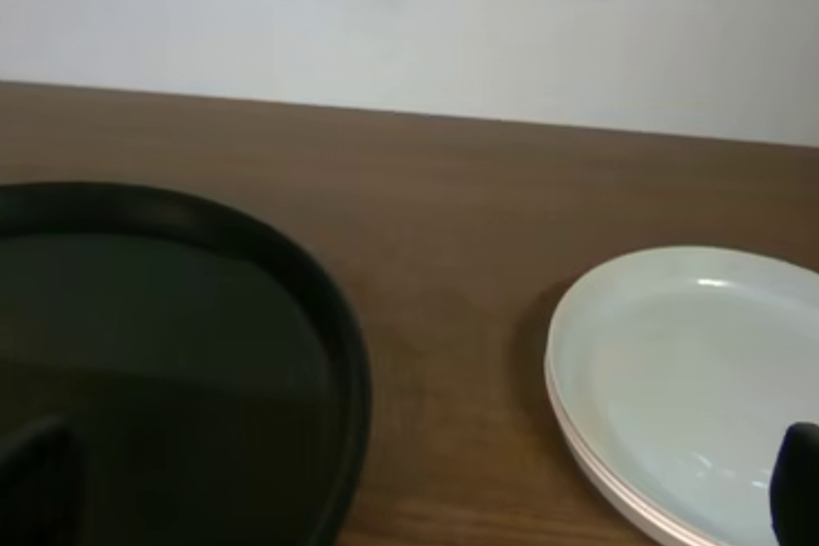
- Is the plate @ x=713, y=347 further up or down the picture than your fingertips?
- Up
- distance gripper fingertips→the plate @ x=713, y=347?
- Roughly 31.0 centimetres
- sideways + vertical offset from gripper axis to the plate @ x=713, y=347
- 14.5 centimetres right; 15.1 centimetres down
